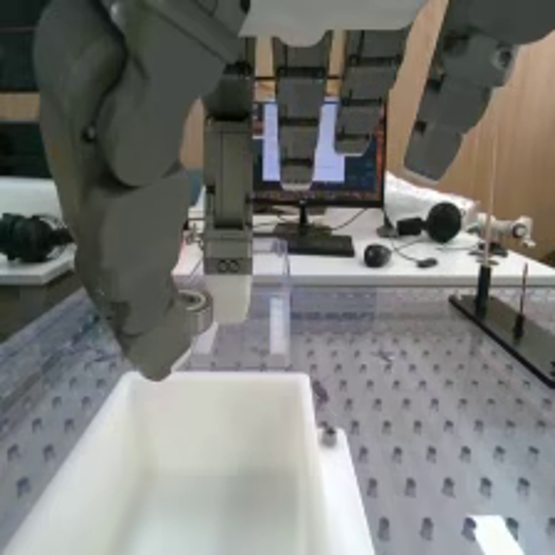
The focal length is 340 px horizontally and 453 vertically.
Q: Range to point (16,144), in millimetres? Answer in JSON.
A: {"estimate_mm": 1079}
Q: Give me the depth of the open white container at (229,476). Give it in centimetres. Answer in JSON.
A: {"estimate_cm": 20.8}
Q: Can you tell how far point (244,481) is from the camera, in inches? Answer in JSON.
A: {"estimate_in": 8.1}
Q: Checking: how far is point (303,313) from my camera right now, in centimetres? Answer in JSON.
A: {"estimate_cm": 44.0}
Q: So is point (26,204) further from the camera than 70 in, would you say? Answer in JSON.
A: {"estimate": false}
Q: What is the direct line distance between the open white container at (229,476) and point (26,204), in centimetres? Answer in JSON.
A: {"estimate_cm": 109.3}
